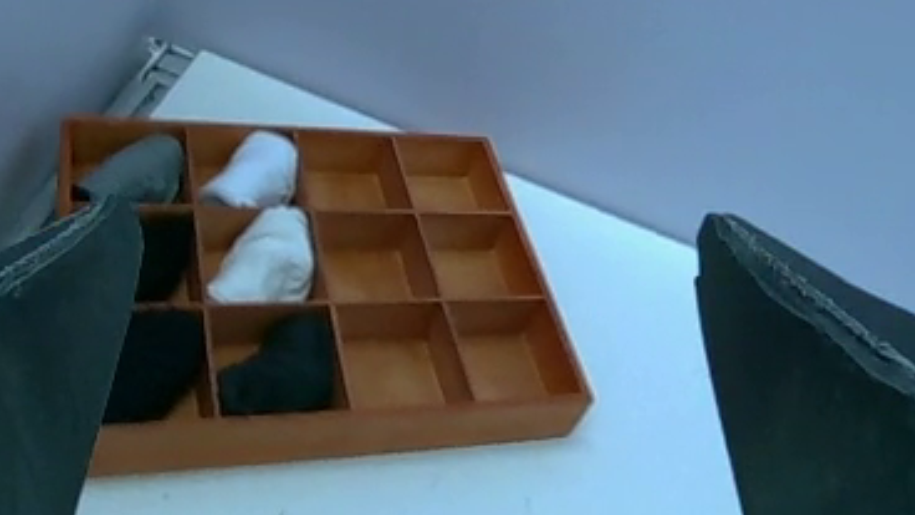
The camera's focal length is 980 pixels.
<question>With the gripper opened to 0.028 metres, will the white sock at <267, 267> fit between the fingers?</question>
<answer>No.</answer>
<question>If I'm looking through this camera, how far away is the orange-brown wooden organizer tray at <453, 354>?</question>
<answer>0.677 metres.</answer>
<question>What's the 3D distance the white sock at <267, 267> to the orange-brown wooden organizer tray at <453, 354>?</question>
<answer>0.142 metres.</answer>
